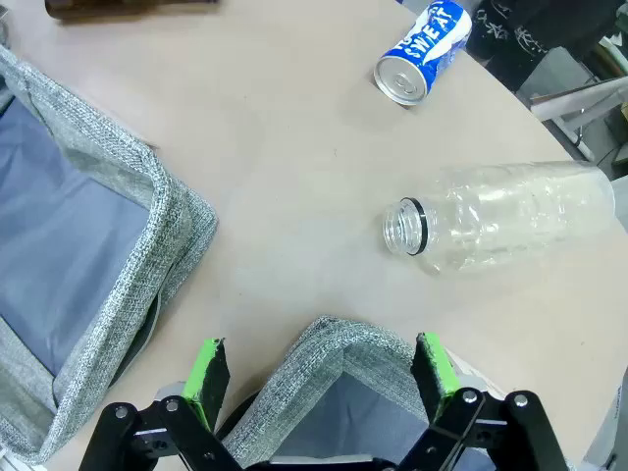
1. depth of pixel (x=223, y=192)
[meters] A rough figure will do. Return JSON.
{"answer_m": 0.27}
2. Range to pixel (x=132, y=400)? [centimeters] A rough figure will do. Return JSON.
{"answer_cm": 23}
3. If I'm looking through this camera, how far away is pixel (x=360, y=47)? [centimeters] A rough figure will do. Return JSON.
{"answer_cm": 31}
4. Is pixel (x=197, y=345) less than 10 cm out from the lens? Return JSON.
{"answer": false}
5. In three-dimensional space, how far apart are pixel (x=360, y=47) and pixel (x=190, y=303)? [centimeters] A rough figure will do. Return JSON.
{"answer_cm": 28}
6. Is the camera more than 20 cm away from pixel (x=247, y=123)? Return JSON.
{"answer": true}
